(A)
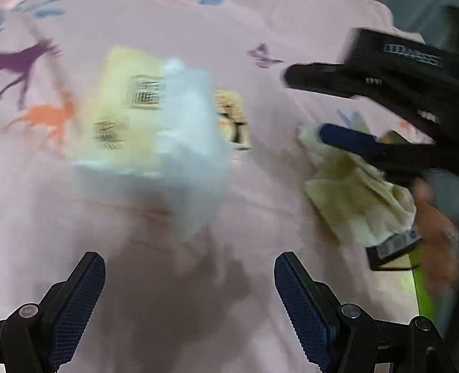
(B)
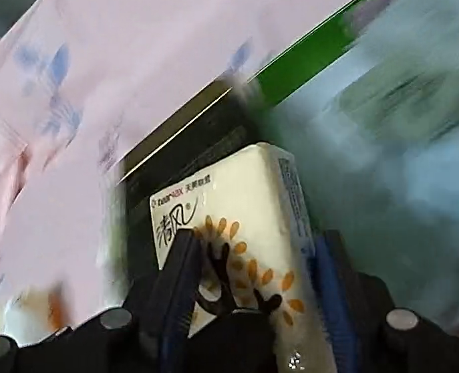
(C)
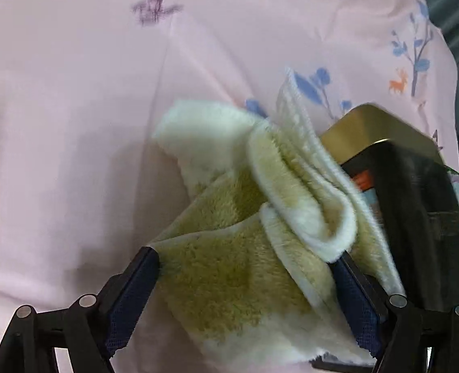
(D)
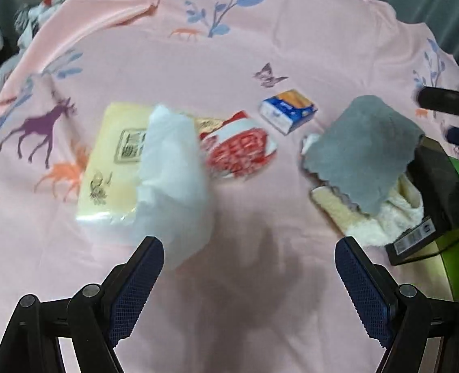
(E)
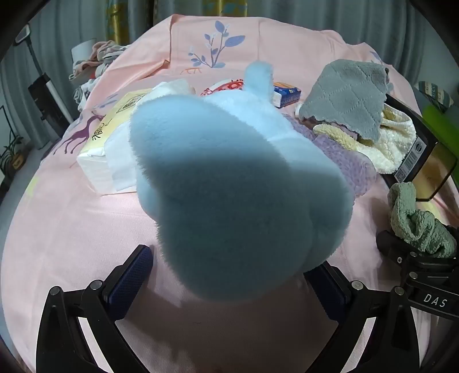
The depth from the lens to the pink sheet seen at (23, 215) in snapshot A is 14 cm.
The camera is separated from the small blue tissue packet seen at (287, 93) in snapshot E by 23 cm.
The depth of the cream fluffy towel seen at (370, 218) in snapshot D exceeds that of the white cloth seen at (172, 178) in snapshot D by 5 cm.
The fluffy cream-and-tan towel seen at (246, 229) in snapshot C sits 11 cm from the camera.
